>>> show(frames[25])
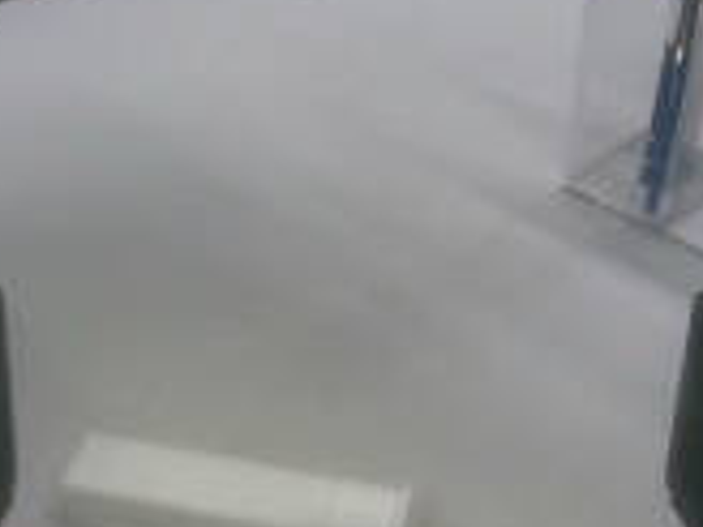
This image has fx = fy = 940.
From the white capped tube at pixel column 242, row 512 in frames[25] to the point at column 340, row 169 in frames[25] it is 18cm.
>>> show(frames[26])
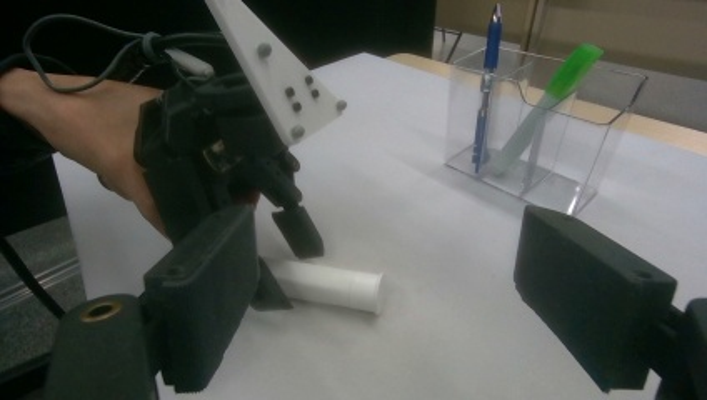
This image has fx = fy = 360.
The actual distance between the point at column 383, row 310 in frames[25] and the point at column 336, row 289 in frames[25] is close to 2cm.
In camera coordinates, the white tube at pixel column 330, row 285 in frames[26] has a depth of 23cm.
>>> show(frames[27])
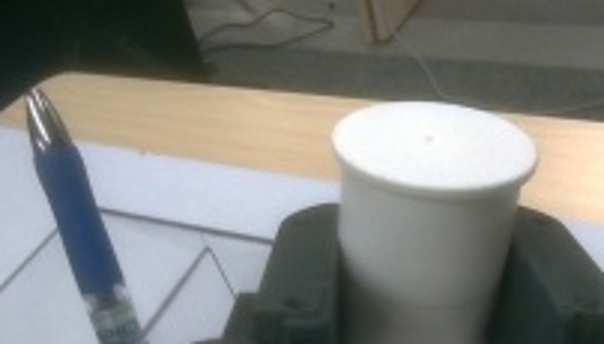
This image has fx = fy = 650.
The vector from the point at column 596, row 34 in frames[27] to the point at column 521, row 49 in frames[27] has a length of 19cm.
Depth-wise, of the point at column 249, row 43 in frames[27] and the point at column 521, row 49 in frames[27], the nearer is the point at column 521, row 49 in frames[27].
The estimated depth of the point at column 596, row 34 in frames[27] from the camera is 161cm.
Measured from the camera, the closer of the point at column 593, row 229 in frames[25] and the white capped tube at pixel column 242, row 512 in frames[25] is the white capped tube at pixel column 242, row 512 in frames[25].
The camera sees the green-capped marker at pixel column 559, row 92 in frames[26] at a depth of 28cm.
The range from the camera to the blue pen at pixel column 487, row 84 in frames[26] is 28cm.
